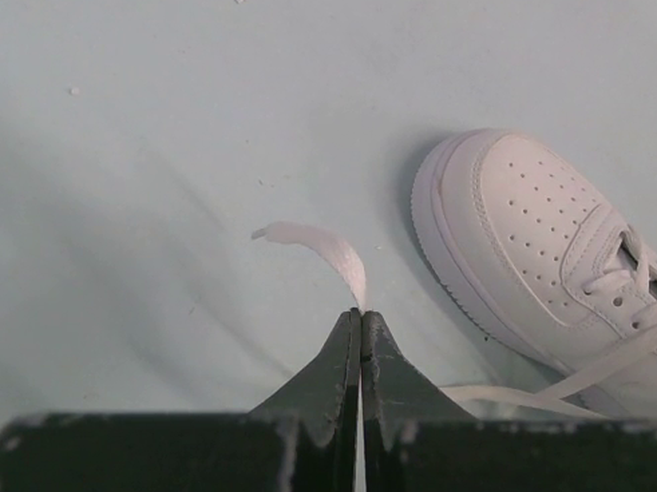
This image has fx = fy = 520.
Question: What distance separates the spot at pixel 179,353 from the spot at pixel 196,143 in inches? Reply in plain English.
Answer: The vector from the spot at pixel 179,353 to the spot at pixel 196,143 has a length of 3.7in.

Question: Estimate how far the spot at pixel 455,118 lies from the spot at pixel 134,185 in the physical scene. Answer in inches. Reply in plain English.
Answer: The spot at pixel 134,185 and the spot at pixel 455,118 sit about 6.9in from each other.

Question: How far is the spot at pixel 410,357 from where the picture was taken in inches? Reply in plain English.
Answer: Seen from the camera, the spot at pixel 410,357 lies at a depth of 10.6in.

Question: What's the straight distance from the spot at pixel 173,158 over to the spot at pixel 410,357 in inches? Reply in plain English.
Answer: Measured point to point, the spot at pixel 173,158 and the spot at pixel 410,357 are 5.9in apart.

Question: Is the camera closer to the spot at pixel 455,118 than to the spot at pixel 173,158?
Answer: no

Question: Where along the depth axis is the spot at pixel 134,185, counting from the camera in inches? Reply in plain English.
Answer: From the lens, the spot at pixel 134,185 is about 9.0in away.

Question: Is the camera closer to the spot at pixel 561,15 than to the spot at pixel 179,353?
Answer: no

